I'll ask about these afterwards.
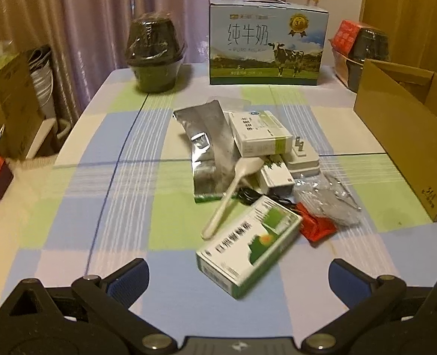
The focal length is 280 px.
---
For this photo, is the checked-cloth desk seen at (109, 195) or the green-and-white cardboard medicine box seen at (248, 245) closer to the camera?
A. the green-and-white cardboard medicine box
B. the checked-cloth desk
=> A
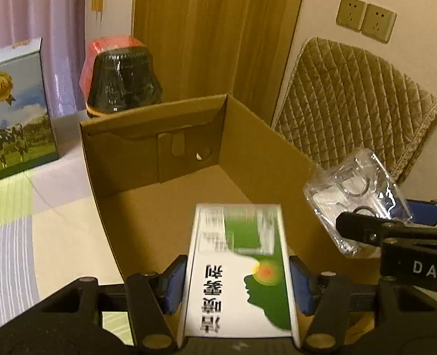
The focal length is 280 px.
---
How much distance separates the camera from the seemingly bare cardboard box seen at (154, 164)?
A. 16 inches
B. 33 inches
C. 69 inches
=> A
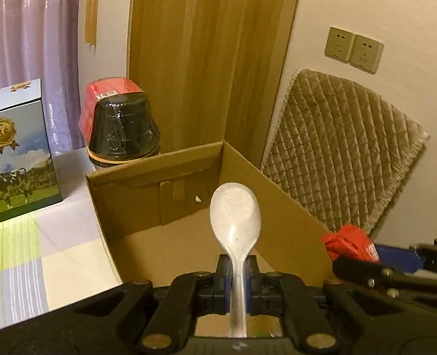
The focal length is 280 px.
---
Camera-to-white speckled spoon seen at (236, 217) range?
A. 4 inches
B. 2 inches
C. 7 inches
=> C
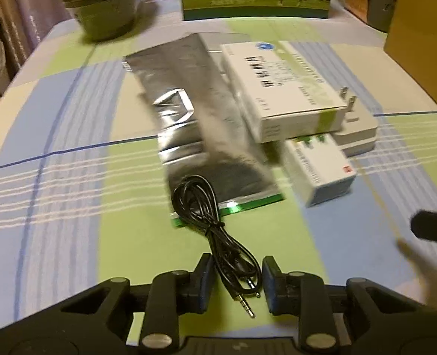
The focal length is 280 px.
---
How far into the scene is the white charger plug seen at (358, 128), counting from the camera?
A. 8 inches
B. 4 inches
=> A
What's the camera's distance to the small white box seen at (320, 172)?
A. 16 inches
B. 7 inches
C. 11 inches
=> B
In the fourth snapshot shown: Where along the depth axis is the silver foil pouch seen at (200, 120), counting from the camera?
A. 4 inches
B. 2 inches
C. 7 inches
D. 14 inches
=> C
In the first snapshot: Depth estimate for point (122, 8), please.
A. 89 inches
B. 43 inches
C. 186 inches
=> B
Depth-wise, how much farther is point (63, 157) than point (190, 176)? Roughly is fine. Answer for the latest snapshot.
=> 2 inches
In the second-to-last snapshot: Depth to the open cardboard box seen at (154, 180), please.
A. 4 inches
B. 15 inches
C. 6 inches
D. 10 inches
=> B
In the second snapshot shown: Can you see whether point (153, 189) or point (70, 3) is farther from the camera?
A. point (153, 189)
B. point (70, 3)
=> B
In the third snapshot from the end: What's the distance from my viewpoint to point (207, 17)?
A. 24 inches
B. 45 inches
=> A
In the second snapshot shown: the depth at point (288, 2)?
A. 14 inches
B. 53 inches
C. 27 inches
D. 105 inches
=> C
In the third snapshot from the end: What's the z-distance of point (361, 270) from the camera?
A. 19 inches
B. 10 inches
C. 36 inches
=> B
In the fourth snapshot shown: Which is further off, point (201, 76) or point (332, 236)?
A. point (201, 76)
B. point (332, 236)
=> A
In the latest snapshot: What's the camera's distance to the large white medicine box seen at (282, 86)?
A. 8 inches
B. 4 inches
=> A
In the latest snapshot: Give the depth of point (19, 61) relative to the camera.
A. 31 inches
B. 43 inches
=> B
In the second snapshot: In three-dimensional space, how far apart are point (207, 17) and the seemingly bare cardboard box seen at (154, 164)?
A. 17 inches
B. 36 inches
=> A
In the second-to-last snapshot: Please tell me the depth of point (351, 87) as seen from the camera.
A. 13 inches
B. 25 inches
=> B
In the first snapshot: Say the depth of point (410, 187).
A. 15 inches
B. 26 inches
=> A
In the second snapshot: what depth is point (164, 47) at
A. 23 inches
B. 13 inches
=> A
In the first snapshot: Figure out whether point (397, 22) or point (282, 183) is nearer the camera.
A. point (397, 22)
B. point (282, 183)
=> B
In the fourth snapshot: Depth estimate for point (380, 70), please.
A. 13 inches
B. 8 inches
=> A
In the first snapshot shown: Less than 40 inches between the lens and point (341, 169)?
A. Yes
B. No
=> A
